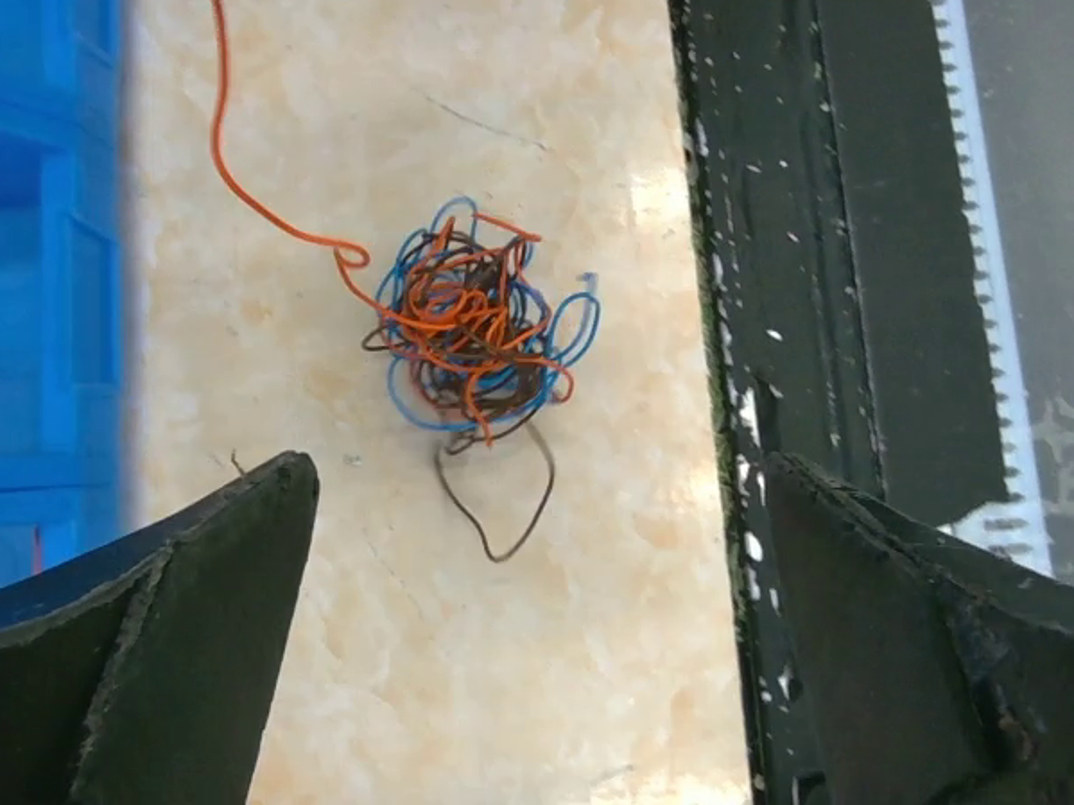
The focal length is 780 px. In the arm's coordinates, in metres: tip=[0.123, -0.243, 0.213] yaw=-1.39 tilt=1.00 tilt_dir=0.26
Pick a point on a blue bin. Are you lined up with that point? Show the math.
Blue bin: pixel (0, 361)
Spot straight below the gripper: (595, 475)
Gap right in the image ≈ -0.284 m
Gap up in the image ≈ 0.053 m
Image right, in the arm's axes = (cos(yaw), sin(yaw)) = (cos(-1.39), sin(-1.39)) = (0.180, -0.984)
Image up, in the arm's axes = (-sin(yaw), cos(yaw)) = (0.984, 0.180)
Move = gap right · image right + gap up · image up = -0.284 · (0.180, -0.984) + 0.053 · (0.984, 0.180) = (0.001, 0.289) m
Target = tip + move = (0.123, -0.243) + (0.001, 0.289) = (0.124, 0.046) m
Distance to move = √(0.001² + 0.289²) = 0.289 m
Lined up (within 0.02 m)? 0.289 ≥ 0.02, so no
